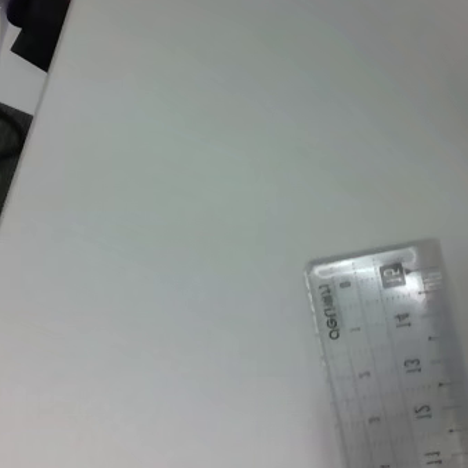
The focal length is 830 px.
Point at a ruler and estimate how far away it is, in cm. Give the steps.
Position in the image: (401, 398)
Endpoints: (333, 406), (466, 377)
Apparent size = √((466 − 333)² + (406 − 377)²) = 136 px
Real size ≈ 3.0 cm
Distance = focal length × real size ÷ apparent size = 830 × 3.0 ÷ 136 = 18.3 cm
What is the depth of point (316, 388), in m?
0.192
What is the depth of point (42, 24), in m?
0.647
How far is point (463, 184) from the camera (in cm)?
18.3
